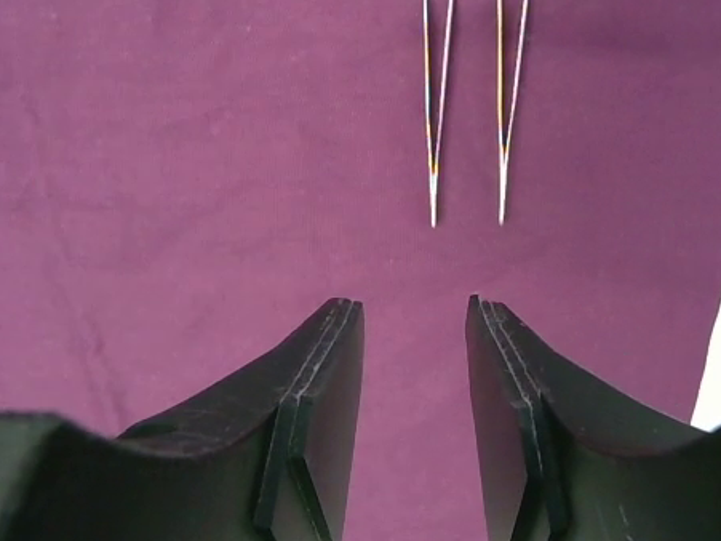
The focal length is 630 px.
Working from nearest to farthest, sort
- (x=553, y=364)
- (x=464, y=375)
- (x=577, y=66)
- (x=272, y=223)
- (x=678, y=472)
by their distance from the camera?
1. (x=678, y=472)
2. (x=553, y=364)
3. (x=577, y=66)
4. (x=272, y=223)
5. (x=464, y=375)

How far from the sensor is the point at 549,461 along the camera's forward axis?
2.62 inches

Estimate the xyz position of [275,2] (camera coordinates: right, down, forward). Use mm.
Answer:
(-32, -101, 233)

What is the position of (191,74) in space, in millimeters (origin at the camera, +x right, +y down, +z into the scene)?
(-68, -79, 254)

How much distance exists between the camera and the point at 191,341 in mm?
326

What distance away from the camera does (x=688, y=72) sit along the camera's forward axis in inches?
8.58

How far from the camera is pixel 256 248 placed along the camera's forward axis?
29.1cm

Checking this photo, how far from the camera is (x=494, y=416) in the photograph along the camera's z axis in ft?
0.359

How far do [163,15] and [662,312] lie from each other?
24.3 centimetres

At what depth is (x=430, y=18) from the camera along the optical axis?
226 millimetres

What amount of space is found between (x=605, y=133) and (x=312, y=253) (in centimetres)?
13.5

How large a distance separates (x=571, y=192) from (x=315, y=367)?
182 millimetres

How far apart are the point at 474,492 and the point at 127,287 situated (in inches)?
8.27

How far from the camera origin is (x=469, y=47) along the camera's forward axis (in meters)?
0.228

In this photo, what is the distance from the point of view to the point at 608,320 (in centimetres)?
27.8

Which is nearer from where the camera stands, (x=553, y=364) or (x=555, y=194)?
(x=553, y=364)

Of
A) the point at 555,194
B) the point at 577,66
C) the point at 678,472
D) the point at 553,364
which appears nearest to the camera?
the point at 678,472

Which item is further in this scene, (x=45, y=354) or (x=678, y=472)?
(x=45, y=354)

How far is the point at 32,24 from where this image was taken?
10.09 inches

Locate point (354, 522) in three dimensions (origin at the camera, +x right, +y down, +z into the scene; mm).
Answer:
(-3, 146, 377)

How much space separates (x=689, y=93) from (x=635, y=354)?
4.81 inches

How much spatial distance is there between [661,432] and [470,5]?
191mm

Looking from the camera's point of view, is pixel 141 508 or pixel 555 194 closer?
pixel 141 508
